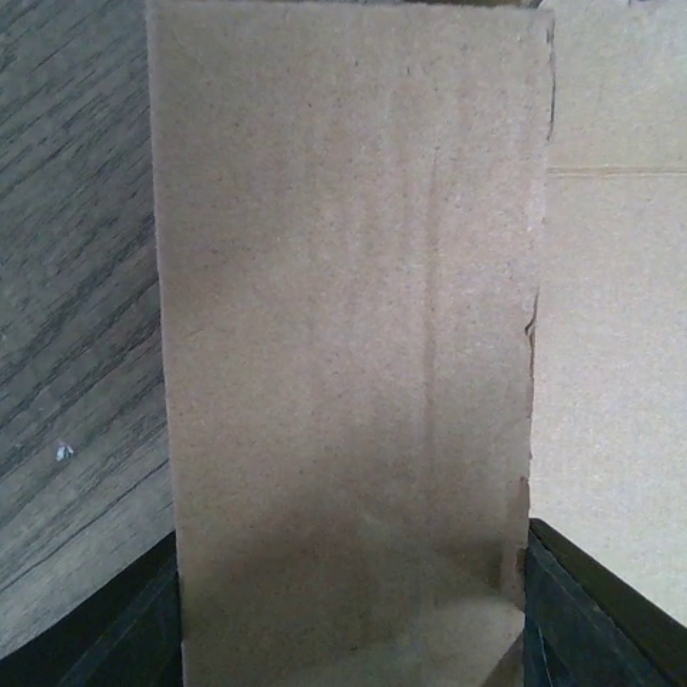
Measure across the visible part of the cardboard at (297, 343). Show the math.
Actual size ~ 4.8 cm
Opposite edges: (163, 343), (528, 343)
Size in the image = 528 - 163 = 365 px
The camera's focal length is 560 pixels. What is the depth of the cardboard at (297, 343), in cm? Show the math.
Depth = focal length * actual size / size in the image = 560 * 4.8 / 365 = 7.4 cm
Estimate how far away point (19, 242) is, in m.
0.163
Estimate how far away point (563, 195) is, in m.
0.166
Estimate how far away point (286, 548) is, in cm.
7.4
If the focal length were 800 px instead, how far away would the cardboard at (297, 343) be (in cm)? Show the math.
Depth = focal length * actual size / size in the image = 800 * 4.8 / 365 = 10.5 cm
